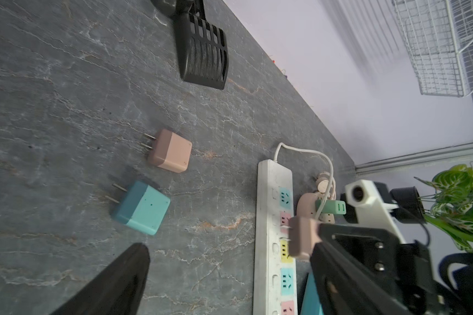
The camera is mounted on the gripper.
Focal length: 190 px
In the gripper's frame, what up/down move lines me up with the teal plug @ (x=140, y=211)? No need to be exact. The gripper should go 5 centimetres down.
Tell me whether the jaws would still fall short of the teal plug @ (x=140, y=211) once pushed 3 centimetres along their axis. Yes
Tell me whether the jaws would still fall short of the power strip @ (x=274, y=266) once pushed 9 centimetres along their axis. Yes
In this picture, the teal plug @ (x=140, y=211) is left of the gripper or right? I'd say left.
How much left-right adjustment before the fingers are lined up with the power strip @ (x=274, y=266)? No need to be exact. It's 7 centimetres right.
